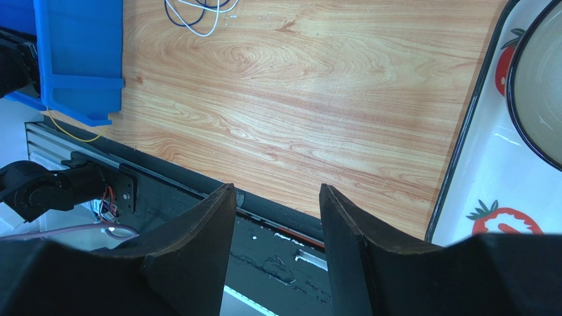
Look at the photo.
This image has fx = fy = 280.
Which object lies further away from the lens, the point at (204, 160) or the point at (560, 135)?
the point at (204, 160)

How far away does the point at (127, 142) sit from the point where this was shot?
about 48.2 centimetres

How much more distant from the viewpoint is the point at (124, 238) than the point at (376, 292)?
about 46.6 centimetres

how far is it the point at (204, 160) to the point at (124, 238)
about 26.9 centimetres

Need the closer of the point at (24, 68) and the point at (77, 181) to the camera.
the point at (24, 68)

